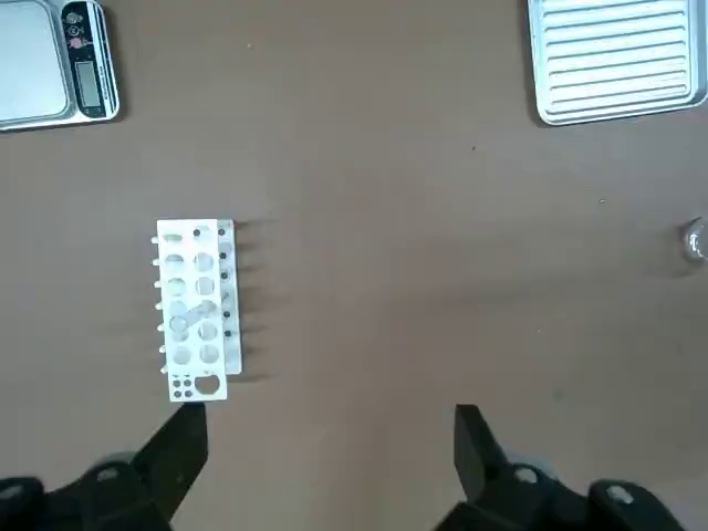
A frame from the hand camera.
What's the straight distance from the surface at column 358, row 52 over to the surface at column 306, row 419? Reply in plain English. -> Approximately 52.8 cm.
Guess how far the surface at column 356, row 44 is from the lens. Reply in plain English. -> The depth is 58.0 cm.
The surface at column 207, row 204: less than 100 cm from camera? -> yes
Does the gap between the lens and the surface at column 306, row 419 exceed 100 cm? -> no
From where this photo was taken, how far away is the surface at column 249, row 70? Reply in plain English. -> Roughly 57.5 cm.
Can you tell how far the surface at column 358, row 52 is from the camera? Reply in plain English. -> The camera is 58.2 cm from the surface at column 358, row 52.
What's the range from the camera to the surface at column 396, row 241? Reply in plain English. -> It's roughly 61.6 cm from the lens.
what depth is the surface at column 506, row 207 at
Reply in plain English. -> It's roughly 62.1 cm from the lens.
